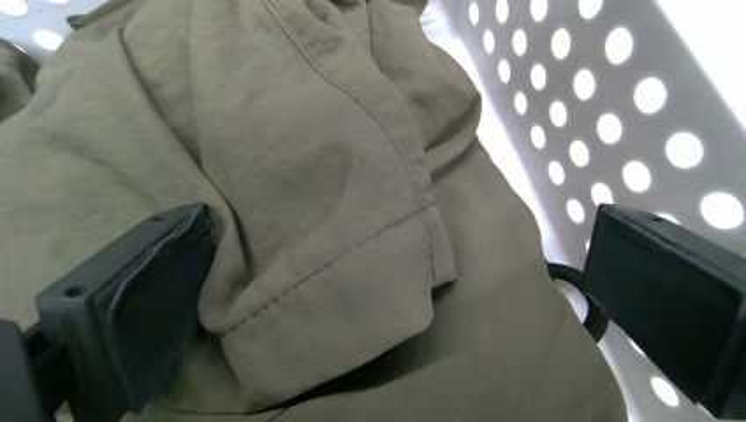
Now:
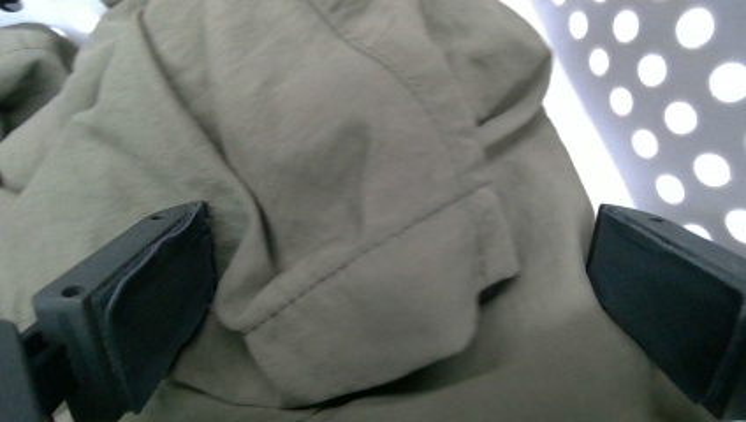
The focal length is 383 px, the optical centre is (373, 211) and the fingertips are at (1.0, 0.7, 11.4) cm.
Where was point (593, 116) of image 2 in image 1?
[517, 148]
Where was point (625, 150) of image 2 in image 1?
[542, 175]
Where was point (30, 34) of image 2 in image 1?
out of view
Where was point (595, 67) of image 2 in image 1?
[518, 107]
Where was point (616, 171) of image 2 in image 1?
[534, 194]
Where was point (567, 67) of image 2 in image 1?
[494, 106]
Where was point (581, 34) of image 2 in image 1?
[506, 79]
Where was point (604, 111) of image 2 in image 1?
[525, 143]
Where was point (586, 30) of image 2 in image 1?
[509, 76]
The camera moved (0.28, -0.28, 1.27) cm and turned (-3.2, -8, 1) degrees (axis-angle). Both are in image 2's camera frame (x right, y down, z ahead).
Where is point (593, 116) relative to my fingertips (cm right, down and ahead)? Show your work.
Match in image 1: (517, 148)
Lens distortion: small, but there's too little parallax to triangulate reliably
Depth by eye ≈ 13.0 cm
Right of the camera = (x − centre x) × depth ÷ focal length = (593 − 373) × 13.0 ÷ 383 = 7.5 cm
Down from the camera = (y − centre y) × depth ÷ focal length = (116 − 211) × 13.0 ÷ 383 = -3.2 cm
From the fingertips = (right, down, depth) − fingertips = (7.5, -3.2, 13.0) − (1.0, 0.7, 11.4) = (6.5, -3.9, 1.6) cm
Between the fingers? no
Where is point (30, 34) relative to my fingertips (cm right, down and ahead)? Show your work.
Match in image 1: out of view, so can't triangulate
Depth by eye ≈ 12.2 cm
Right of the camera = (x − centre x) × depth ÷ focal length = (30 − 373) × 12.2 ÷ 383 = -10.9 cm
Down from the camera = (y − centre y) × depth ÷ focal length = (34 − 211) × 12.2 ÷ 383 = -5.6 cm
From the fingertips = (right, down, depth) − fingertips = (-10.9, -5.6, 12.2) − (1.0, 0.7, 11.4) = (-11.9, -6.3, 0.8) cm
Between the fingers? no
